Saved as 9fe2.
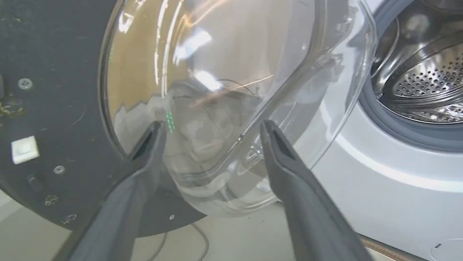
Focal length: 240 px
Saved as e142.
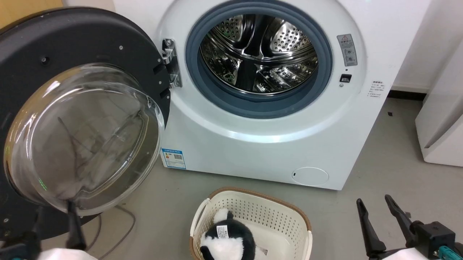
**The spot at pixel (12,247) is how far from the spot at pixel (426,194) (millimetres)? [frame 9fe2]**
Approximately 975 millimeters.

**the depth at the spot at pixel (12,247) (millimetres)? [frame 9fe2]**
Approximately 561 millimeters.

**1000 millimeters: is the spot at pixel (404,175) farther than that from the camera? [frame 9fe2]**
No.

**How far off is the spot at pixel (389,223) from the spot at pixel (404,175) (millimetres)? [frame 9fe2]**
Approximately 145 millimeters.

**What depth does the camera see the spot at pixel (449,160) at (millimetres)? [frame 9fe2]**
Approximately 468 millimeters.

